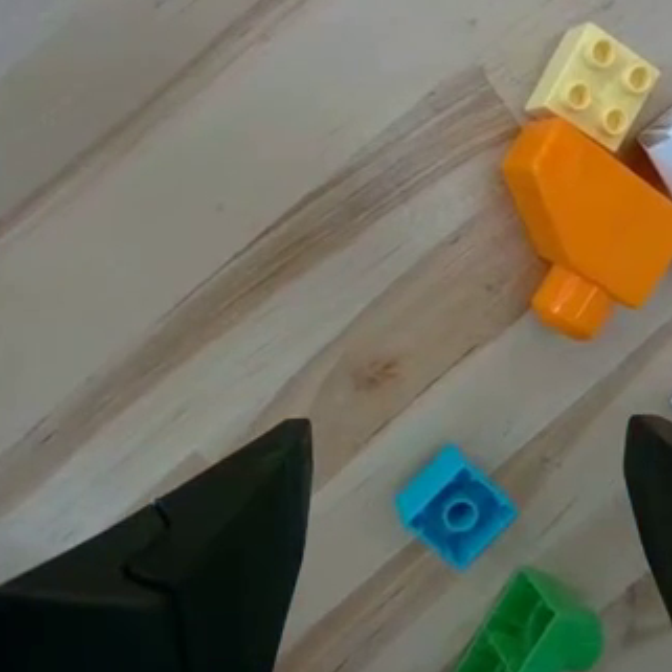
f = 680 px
> Does dragging the yellow block at (597,80) rightward take it away from the middle of the image?
yes
> With x increasing toward the image's left edge, which of the yellow block at (597,80) or the small blue block at (457,509) has the smaller x?
the yellow block
> In a y-up frame laid over the photo, is the y component of the offset vector from the yellow block at (597,80) toward the green block at (541,635) positive or negative?
negative
> Starting a slow upward pan at the bottom of the picture, which would a viewer see before the other: the green block at (541,635) or the small blue block at (457,509)?
the green block
> Suppose a gust pushed the small blue block at (457,509) rightward in the camera's view. Would that bring it nearer to the orange block at (606,227) side to side?
yes
